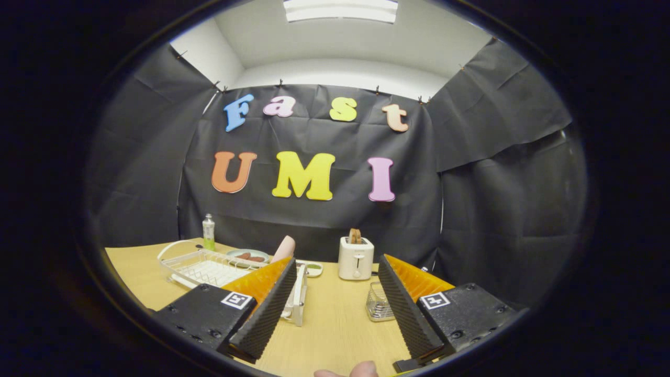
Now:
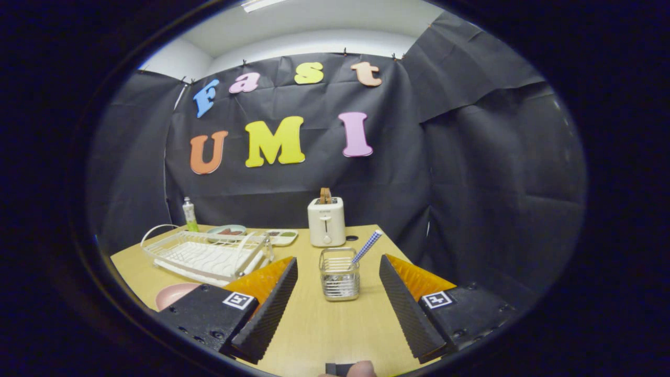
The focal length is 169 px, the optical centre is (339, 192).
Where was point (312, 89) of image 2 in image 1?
[345, 127]
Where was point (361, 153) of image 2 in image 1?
[384, 199]
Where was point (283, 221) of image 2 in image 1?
[305, 252]
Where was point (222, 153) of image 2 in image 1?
[248, 176]
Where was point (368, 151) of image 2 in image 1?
[391, 197]
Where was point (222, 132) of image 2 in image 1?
[250, 154]
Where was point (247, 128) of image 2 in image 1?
[278, 156]
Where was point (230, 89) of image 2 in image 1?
[264, 109]
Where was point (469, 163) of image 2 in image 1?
[478, 212]
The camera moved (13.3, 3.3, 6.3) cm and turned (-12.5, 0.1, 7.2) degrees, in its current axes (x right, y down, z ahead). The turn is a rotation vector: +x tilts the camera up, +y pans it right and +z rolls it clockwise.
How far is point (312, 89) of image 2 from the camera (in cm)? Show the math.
Match in image 1: (345, 127)
Lens distortion: too large to triangulate
Depth ≈ 85.8 cm
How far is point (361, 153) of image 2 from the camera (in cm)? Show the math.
Match in image 1: (384, 199)
Lens distortion: small
With the camera's turn undone = (384, 199) rotated by (12.5, -0.1, -7.2) degrees = (383, 156)
Shift in x = 383 - 361 = 22 px
Pixels from centre = 383 - 339 = 44 px
Depth = (focal length * move right - pixels from centre * move ahead) / shift = (169 * 13.3 - 44 * 6.3) / 22 = (2247.7 - 277.2) / 22 = 1970.5 / 22 = 89.6 cm
